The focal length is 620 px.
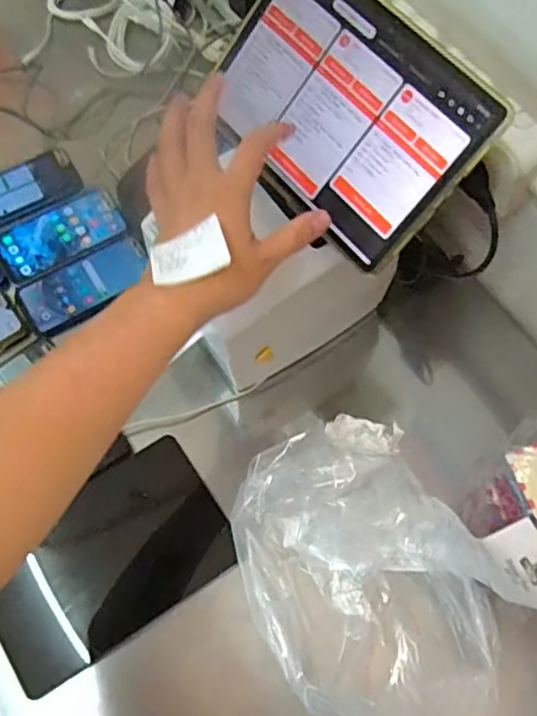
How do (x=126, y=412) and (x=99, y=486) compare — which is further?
(x=99, y=486)

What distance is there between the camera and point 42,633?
59.6 cm

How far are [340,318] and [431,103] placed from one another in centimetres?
24.5

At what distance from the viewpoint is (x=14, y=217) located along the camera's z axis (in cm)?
81.8

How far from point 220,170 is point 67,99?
0.542 m

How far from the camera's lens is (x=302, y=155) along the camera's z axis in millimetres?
569

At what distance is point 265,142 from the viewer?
0.491m

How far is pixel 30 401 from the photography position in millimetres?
395

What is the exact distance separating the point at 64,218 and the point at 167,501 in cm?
39.9

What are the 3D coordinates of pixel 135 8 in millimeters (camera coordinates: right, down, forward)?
(-188, -494, 950)

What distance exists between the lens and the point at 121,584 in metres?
0.841

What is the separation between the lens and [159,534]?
33.67 inches

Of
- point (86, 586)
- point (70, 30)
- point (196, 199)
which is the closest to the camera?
point (196, 199)

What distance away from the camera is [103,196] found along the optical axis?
82.5 centimetres

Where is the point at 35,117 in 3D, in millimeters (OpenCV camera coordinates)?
(-320, -326, 903)

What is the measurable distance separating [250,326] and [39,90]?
1.833 ft

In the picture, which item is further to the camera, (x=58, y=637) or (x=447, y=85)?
(x=58, y=637)

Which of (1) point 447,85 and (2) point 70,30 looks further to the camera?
(2) point 70,30

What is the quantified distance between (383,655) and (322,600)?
0.259 feet

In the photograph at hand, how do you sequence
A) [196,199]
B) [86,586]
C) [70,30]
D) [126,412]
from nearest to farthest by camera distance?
[126,412]
[196,199]
[86,586]
[70,30]

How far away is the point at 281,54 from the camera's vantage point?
1.898 ft

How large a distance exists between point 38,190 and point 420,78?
1.719 ft

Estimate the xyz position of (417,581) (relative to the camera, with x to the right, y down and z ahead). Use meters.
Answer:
(0.154, 0.231, 0.611)
